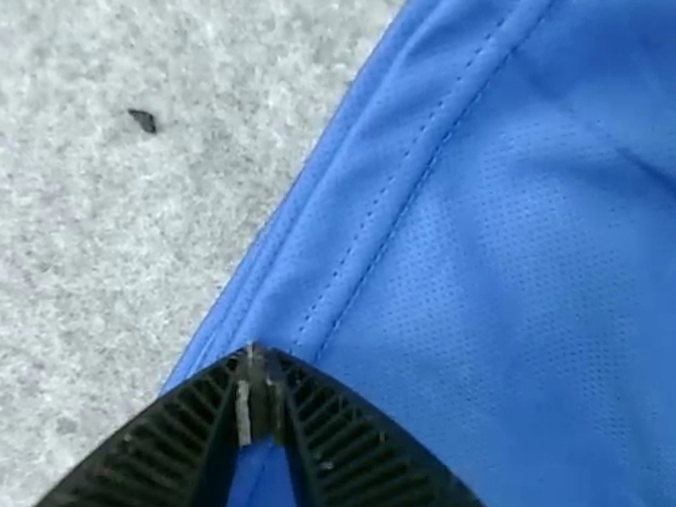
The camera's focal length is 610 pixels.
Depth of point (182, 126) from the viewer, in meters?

Maybe 0.124 m.

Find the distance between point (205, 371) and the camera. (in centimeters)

11.3 cm.

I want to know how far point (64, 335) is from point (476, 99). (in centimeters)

Around 9.8 cm, point to point.

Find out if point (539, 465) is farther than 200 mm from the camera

No.

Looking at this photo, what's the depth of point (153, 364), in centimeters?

Approximately 13.2 cm.

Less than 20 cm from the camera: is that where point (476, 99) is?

Yes.

